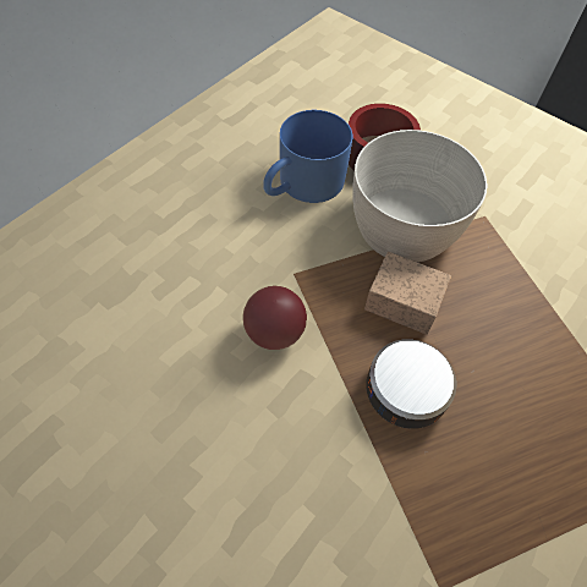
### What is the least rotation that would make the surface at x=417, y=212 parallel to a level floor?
0 degrees.

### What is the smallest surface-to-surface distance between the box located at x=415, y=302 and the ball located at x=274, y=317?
7 centimetres.

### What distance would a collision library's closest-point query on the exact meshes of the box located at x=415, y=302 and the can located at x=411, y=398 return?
3 centimetres.

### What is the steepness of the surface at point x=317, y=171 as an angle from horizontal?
89 degrees.

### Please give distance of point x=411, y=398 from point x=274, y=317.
15 centimetres.

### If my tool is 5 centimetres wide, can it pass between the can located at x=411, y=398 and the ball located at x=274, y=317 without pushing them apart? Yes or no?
Yes.

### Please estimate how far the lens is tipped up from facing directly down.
32 degrees.

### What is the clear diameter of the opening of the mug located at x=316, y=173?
9 centimetres.

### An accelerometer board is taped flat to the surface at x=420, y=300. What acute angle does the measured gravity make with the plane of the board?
90 degrees.

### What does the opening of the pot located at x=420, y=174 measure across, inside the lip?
14 centimetres.

